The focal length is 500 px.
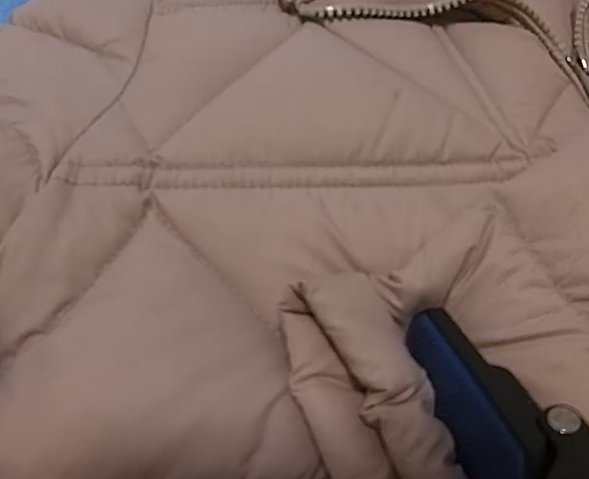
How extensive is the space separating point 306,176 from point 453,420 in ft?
0.223

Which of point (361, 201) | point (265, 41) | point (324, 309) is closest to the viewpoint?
point (324, 309)

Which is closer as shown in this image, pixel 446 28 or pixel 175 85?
pixel 175 85

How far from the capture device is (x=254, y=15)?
171 millimetres

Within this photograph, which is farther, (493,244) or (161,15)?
(161,15)

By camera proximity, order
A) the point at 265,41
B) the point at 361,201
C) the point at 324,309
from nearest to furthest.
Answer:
1. the point at 324,309
2. the point at 361,201
3. the point at 265,41

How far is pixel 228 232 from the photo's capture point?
0.116 meters

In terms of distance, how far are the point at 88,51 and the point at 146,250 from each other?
0.089m

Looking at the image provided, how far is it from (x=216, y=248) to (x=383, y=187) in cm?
4.5

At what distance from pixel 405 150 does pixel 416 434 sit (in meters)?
0.074

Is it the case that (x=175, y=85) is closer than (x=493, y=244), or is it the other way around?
(x=493, y=244)

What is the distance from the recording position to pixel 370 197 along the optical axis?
12.4 cm

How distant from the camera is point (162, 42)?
0.157 meters

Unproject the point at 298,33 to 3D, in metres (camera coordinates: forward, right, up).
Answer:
(0.164, 0.003, 0.071)

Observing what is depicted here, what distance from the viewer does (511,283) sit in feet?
0.355

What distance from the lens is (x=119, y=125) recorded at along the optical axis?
0.422ft

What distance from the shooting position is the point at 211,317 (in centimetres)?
10.2

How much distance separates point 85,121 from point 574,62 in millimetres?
182

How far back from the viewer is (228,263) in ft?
0.369

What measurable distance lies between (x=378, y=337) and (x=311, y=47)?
10.2 centimetres

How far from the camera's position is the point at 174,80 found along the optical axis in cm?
14.3

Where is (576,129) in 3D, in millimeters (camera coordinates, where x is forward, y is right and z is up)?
(143, 94, 32)

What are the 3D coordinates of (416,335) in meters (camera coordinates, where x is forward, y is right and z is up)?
(0.104, 0.027, -0.021)
